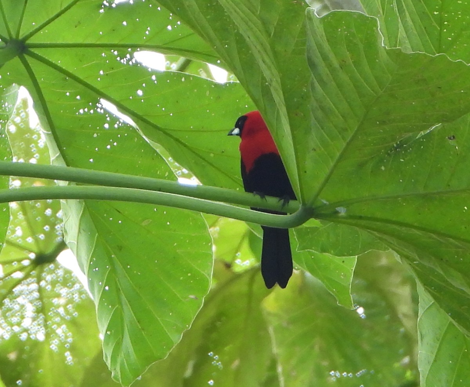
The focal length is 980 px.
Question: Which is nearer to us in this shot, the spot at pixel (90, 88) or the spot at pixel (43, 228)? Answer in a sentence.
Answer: Of the spot at pixel (90, 88) and the spot at pixel (43, 228), the camera is closer to the spot at pixel (90, 88).

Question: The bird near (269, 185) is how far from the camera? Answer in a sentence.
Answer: The bird near (269, 185) sits 91.7cm from the camera.

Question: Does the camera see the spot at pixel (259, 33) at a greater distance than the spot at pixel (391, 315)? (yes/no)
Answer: No.

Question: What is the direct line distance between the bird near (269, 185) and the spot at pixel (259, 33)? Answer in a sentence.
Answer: The straight-line distance between the bird near (269, 185) and the spot at pixel (259, 33) is 34.2cm.

